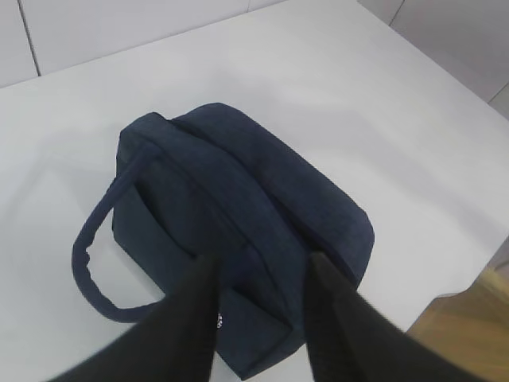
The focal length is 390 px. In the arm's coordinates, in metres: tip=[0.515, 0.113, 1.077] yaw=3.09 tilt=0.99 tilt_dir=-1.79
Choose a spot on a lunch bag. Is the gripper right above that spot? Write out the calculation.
Lunch bag: at (239, 183)
Where the gripper would land: below the picture
Error right in the picture ~ 0.015 m
Error up in the picture ~ 0.120 m
Picture right, in the arm's axes = (cos(yaw), sin(yaw)) = (cos(3.09), sin(3.09)) = (-0.999, 0.052)
Picture up, in the arm's axes = (-sin(yaw), cos(yaw)) = (-0.052, -0.999)
Move = error right * picture right + error up * picture up = 0.015 * (-0.999, 0.052) + 0.120 * (-0.052, -0.999) = (-0.021, -0.119) m
New position = tip + move = (0.515, 0.113) + (-0.021, -0.119) = (0.494, -0.006) m
Distance to move = sqrt((-0.021)**2 + (-0.119)**2) = 0.121 m
Lined up (within 0.02 m)? 0.121 >= 0.02, so no
